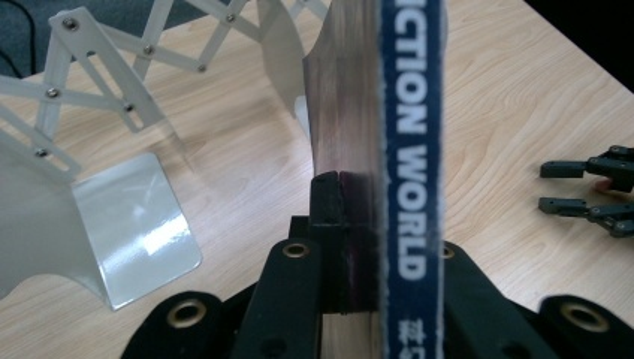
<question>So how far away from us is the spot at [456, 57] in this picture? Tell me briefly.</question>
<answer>About 438 millimetres from the camera.</answer>
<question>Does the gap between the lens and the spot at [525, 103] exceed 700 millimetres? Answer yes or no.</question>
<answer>no</answer>
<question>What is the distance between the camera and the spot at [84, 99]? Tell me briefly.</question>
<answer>Approximately 264 millimetres.</answer>
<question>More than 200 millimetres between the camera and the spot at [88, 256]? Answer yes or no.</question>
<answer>yes</answer>
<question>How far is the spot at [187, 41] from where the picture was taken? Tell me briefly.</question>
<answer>407 millimetres.</answer>
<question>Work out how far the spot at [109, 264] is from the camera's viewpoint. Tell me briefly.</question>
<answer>About 295 millimetres.</answer>
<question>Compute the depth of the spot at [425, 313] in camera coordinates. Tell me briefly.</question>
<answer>47 millimetres or so.</answer>
